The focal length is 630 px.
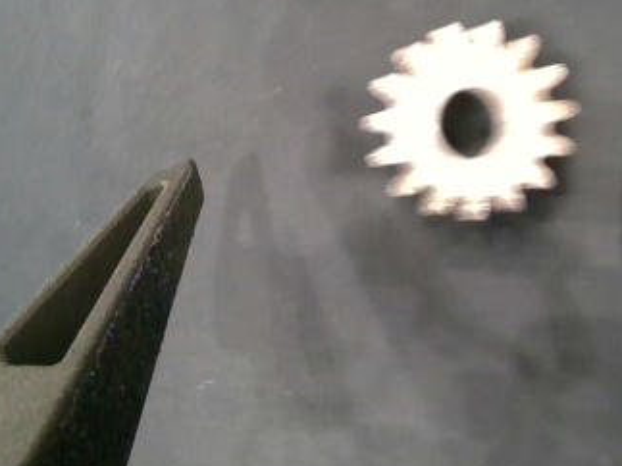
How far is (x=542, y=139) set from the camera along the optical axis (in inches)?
5.75

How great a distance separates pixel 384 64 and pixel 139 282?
0.092 metres

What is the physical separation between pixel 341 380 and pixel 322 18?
0.100m

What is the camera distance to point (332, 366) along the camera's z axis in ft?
0.591

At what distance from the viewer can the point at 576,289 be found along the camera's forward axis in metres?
0.162

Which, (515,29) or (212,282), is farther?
(212,282)

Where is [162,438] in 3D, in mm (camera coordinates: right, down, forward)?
(-43, 61, 195)

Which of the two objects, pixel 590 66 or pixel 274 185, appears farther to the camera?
pixel 274 185

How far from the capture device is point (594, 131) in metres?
0.153

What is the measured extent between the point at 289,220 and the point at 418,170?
0.131 ft

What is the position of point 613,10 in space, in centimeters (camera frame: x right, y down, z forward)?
(7.5, -5.5, 14.6)

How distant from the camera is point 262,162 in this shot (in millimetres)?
171

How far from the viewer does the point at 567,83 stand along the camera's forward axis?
15.1cm

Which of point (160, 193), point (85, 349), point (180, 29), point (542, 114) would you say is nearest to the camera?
point (85, 349)

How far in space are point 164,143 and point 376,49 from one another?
0.207 ft

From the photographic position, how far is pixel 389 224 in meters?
0.168

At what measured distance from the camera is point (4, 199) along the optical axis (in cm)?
18.8

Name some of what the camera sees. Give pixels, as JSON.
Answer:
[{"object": "smaller gear", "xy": [468, 124]}]
